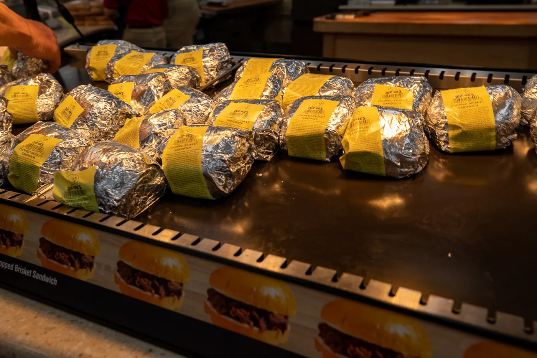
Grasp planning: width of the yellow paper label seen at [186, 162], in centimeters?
4.8
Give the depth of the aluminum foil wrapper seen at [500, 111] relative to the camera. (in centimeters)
78.5
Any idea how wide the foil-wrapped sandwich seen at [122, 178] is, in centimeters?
10.6
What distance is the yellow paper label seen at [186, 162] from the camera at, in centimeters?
73.4
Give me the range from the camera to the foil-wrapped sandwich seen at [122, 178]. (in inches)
27.8
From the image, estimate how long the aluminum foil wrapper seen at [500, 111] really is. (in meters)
0.126
